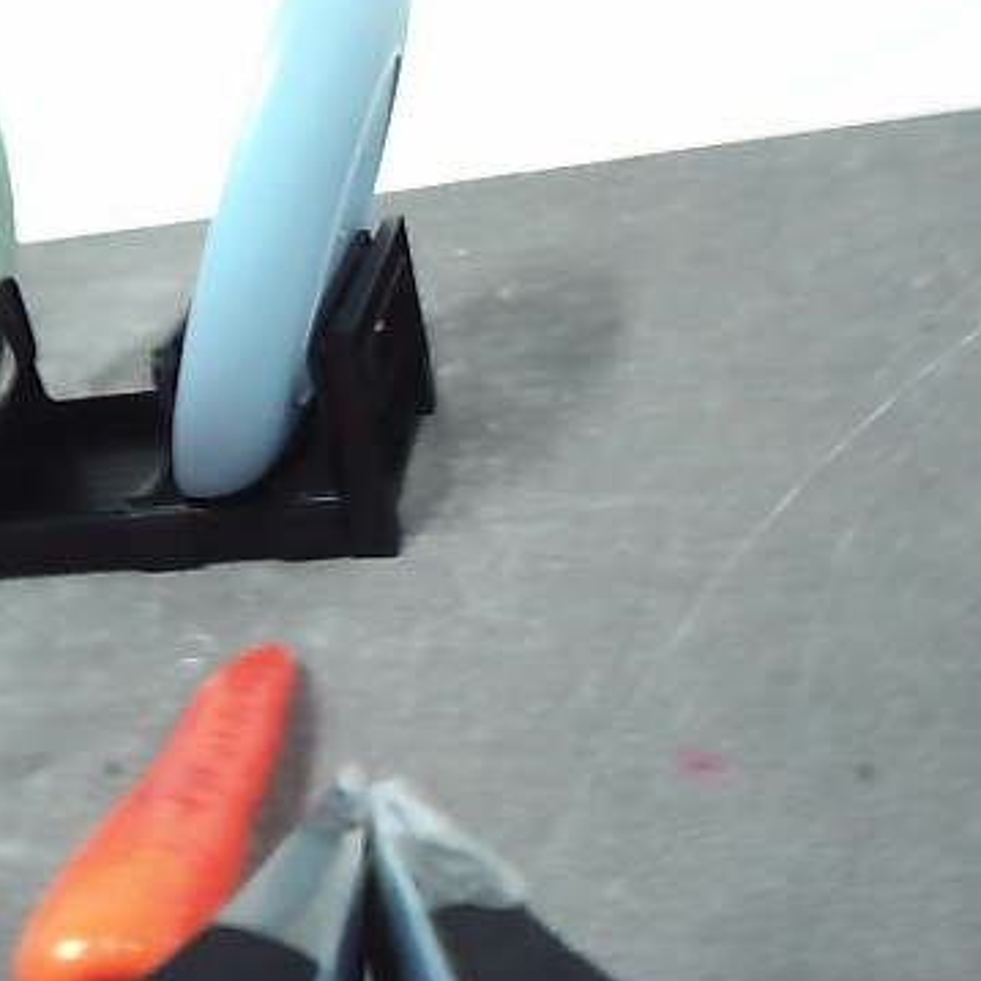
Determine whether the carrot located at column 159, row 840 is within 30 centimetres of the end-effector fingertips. yes
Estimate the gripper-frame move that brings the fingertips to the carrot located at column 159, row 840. left 4.6 centimetres, down 8.1 centimetres, forward 11.7 centimetres
